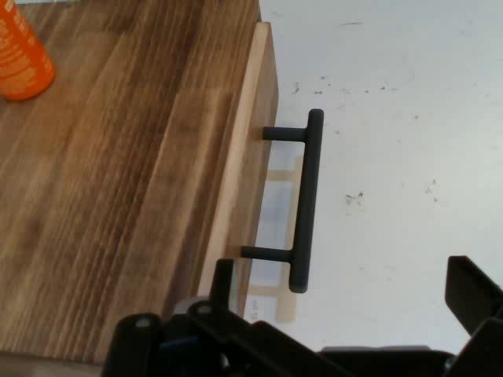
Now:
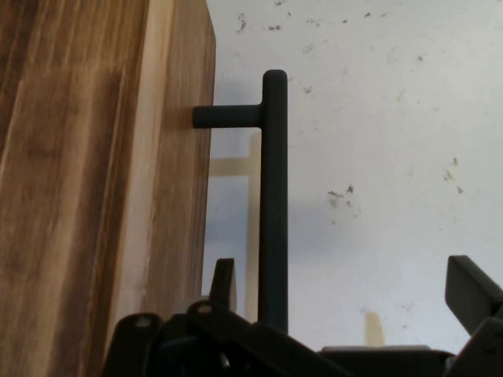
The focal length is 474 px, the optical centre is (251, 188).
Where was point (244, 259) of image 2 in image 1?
[285, 232]
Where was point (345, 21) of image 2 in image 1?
[367, 91]
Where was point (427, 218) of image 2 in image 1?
[412, 216]
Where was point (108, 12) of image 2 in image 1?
[227, 64]
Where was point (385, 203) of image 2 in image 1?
[384, 205]
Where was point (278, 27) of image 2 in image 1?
[321, 92]
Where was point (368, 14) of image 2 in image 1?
[383, 88]
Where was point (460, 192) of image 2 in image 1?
[436, 201]
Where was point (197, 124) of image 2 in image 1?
[265, 136]
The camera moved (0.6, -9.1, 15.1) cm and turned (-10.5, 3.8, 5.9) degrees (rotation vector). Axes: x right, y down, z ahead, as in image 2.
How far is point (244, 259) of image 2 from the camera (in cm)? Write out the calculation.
Match in image 1: (285, 232)
Lens distortion: small
Without the rotation = (285, 232) rotated by (10.5, -3.8, -5.9) degrees = (253, 143)
Parallax in y = 143 - 259 = -116 px
Pixels from centre = 143 - 188 = -45 px
Depth = (focal length · move down - pixels from centre · move ahead) / parallax = (474 · (-9.1) - (-45) · 15.1) / (-116) = (-4313.4 - (-679.5)) / (-116) = -3633.9 / (-116) = 31.3 cm
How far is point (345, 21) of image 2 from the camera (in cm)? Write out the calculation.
Match in image 1: (367, 91)
Lens distortion: small
Without the rotation = (367, 91) rotated by (10.5, -3.8, -5.9) degrees = (324, -13)
Parallax in y = -13 - 21 = -34 px
Pixels from centre = -13 - 188 = -201 px
Depth = (focal length · move down - pixels from centre · move ahead) / parallax = (474 · (-9.1) - (-201) · 15.1) / (-34) = (-4313.4 - (-3035.1)) / (-34) = -1278.3 / (-34) = 37.6 cm
